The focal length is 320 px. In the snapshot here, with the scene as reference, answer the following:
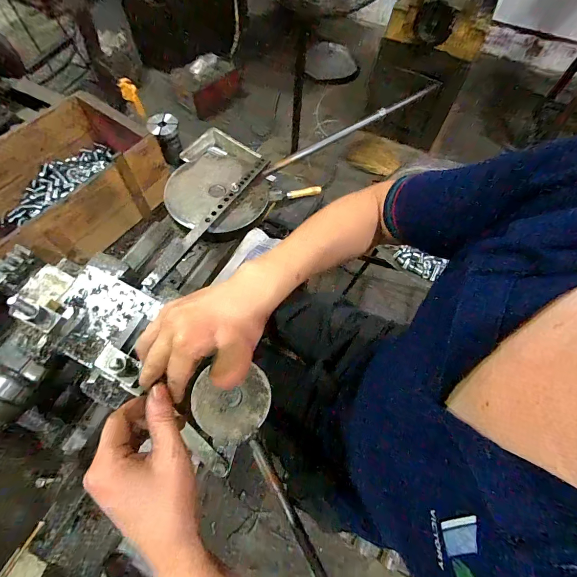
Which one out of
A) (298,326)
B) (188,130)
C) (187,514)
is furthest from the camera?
(188,130)

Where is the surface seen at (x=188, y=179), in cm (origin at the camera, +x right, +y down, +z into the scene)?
(-19.1, -20.7, 61.2)

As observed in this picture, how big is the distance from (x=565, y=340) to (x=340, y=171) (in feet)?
5.869

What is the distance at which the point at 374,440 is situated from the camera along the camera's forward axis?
0.475 metres

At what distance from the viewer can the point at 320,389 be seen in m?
0.585

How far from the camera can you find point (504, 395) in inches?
7.65

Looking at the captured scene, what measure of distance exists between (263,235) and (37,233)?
0.407m

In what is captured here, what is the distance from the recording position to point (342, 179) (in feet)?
5.946

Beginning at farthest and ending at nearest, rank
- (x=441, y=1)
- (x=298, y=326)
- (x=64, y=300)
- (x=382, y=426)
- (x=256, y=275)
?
(x=441, y=1), (x=298, y=326), (x=382, y=426), (x=64, y=300), (x=256, y=275)

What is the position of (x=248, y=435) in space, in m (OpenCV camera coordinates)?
(-0.050, 0.183, 0.401)

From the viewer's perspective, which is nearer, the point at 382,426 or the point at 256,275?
the point at 256,275

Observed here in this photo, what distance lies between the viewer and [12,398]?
35.3 cm

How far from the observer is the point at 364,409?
51.8 cm

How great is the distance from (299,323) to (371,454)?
297 mm

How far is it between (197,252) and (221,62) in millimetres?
1948

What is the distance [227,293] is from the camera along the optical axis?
0.281 metres

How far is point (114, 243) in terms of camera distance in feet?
2.340

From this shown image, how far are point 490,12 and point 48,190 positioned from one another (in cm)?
202.9

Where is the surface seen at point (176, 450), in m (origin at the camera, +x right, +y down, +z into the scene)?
(-0.085, 0.123, 0.244)

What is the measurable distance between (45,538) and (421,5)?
210.7 centimetres

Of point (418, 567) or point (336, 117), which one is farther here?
point (336, 117)

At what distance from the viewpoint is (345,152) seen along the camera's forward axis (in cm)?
188.9

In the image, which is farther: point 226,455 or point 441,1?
point 441,1
